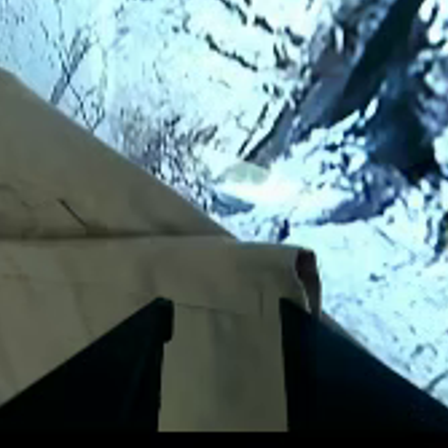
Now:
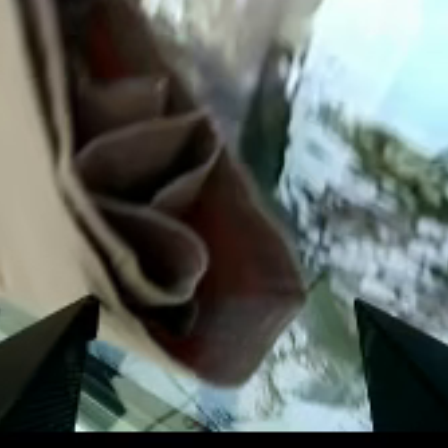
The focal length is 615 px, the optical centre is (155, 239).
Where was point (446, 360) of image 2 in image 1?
on the gripper
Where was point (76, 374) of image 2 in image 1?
on the gripper
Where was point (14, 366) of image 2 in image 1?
on the gripper
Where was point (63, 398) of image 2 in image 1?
on the gripper
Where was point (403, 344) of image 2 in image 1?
on the gripper
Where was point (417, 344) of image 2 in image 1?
on the gripper
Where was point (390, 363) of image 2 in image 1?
on the gripper
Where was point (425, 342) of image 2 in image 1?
on the gripper
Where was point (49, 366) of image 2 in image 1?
on the gripper
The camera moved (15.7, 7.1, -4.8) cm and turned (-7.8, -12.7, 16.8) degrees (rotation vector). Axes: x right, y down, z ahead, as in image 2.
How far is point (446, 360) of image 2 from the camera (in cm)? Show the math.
Match in image 1: it moves with the camera, so can't triangulate
Depth by eye ≈ 12.4 cm
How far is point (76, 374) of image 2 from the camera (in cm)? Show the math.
Match in image 1: it moves with the camera, so can't triangulate
Depth by eye ≈ 15.3 cm
